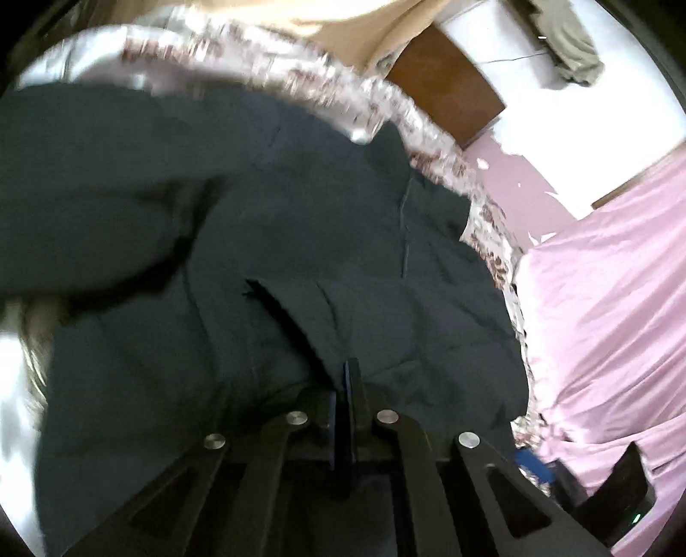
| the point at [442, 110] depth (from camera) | 1106 millimeters |
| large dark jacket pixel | [266, 239] |
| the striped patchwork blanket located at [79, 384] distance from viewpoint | Not in view |
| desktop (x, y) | Desktop not found |
